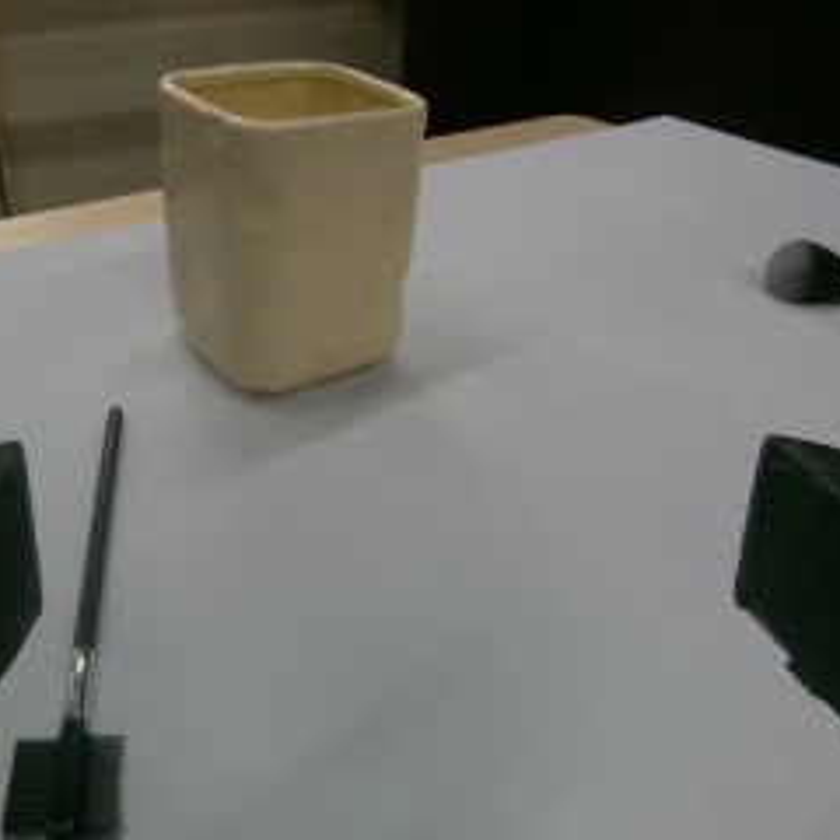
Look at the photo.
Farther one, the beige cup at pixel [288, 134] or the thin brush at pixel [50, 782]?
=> the beige cup
